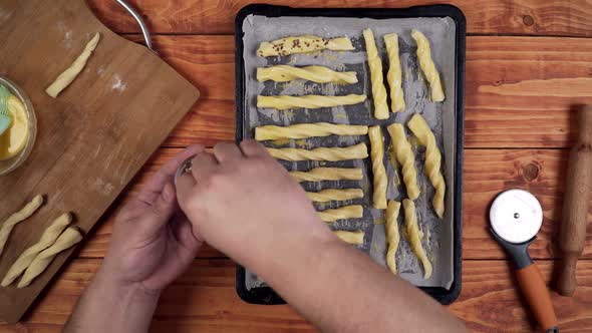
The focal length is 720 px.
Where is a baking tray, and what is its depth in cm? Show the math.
Position in the image: (450, 153)
Endpoints: (329, 9), (437, 300)
Apparent size = √((437 − 329)² + (300 − 9)²) = 310 px
True size ≈ 39.6 cm
Distance from the camera = focal length × true size / apparent size = 720 × 39.6 / 310 = 92.0 cm
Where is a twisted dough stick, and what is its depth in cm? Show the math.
Position in the image: (308, 130)
Endpoints: (255, 132), (367, 128)
Apparent size = √((367 − 255)² + (132 − 128)²) = 112 px
True size ≈ 14.4 cm
Distance from the camera = focal length × true size / apparent size = 720 × 14.4 / 112 = 92.6 cm
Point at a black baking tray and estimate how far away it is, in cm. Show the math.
Position in the image: (367, 13)
Endpoints: (334, 10), (439, 302)
Apparent size = √((439 − 334)² + (302 − 10)²) = 310 px
True size ≈ 39.6 cm
Distance from the camera = focal length × true size / apparent size = 720 × 39.6 / 310 = 92.0 cm
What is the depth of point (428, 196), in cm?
93.5
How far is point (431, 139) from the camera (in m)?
0.917
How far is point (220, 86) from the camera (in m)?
0.954
